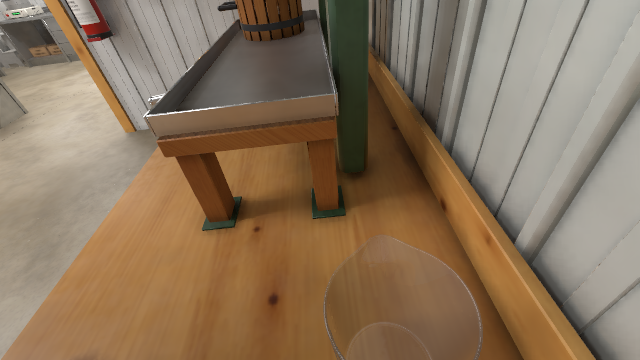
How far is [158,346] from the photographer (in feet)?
1.178

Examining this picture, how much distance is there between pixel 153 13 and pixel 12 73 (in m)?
4.846

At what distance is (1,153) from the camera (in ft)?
7.905

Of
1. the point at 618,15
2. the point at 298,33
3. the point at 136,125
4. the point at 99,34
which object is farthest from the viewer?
the point at 136,125

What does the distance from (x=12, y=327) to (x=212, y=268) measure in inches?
54.86

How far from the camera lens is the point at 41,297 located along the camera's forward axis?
1256mm

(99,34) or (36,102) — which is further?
(36,102)

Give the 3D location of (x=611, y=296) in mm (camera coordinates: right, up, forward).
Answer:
(240, -96, 232)

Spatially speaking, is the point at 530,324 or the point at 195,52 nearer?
the point at 530,324

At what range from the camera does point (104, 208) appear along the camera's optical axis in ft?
5.552

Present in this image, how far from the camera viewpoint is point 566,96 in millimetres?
256

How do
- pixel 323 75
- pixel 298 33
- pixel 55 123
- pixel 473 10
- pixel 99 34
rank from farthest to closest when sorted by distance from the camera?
pixel 55 123, pixel 99 34, pixel 298 33, pixel 323 75, pixel 473 10

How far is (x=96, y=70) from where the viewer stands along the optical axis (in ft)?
6.975

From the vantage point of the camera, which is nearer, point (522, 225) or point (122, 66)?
point (522, 225)

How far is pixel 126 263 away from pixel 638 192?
0.627 m

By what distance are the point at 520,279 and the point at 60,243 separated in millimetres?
2018

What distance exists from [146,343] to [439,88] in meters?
0.604

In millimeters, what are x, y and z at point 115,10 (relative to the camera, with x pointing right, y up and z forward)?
(-1389, 1151, 1909)

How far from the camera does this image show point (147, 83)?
7.314 ft

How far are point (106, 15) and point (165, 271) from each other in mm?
2298

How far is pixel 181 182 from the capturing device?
627 millimetres

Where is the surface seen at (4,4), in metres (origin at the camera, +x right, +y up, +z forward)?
(-4.933, 2.744, 4.394)

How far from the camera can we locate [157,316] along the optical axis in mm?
390
